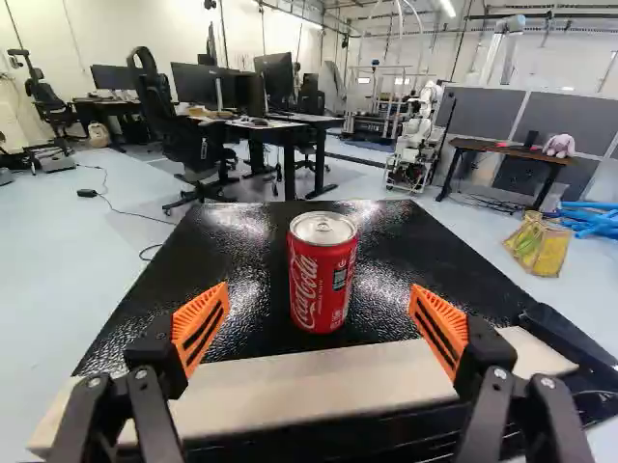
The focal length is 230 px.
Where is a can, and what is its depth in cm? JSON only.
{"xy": [322, 280], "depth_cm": 18.5}
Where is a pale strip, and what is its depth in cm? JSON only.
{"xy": [290, 391], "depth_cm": 18.1}
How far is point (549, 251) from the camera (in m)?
1.560
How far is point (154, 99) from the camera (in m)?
1.577
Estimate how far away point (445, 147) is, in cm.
285.0
